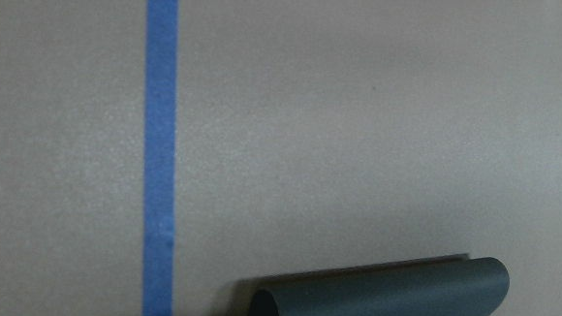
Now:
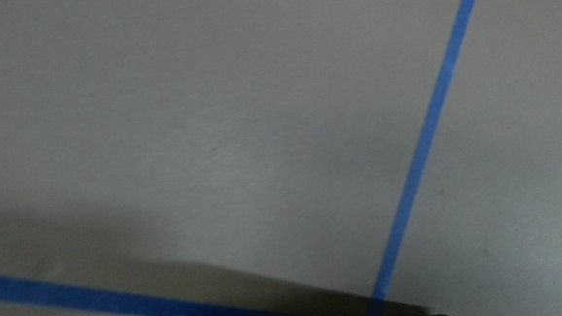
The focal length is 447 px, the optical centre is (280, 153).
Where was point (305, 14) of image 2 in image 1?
out of view
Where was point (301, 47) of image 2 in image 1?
out of view
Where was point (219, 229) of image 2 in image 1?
out of view
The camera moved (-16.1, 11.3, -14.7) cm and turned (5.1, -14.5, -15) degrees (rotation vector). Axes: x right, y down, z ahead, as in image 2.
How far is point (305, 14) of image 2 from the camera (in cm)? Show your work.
Match in image 1: out of view, so can't triangulate
Depth ≈ 22.8 cm
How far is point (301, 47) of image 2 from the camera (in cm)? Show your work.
Match in image 1: out of view, so can't triangulate
Depth ≈ 22.9 cm
